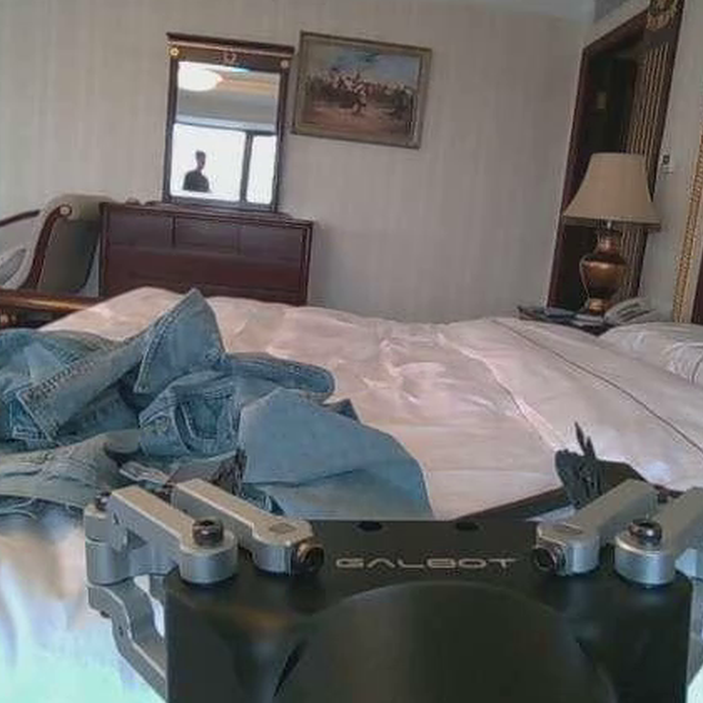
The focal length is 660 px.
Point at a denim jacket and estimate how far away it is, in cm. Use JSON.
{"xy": [62, 416], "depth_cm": 75.8}
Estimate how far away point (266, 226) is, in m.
3.64
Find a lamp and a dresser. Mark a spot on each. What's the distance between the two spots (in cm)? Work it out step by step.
Lamp: at (615, 192), depth ~ 281.4 cm
Dresser: at (239, 254), depth ~ 364.6 cm
Offset in the image plane ~ 179.7 cm
Depth offset = 364.6 - 281.4 = 83.2 cm
Distance = sqrt(offset in the image plane**2 + depth offset**2) = sqrt(179.7**2 + 83.2**2) = 198.0 cm
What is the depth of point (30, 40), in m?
3.83
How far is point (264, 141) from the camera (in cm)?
400.7
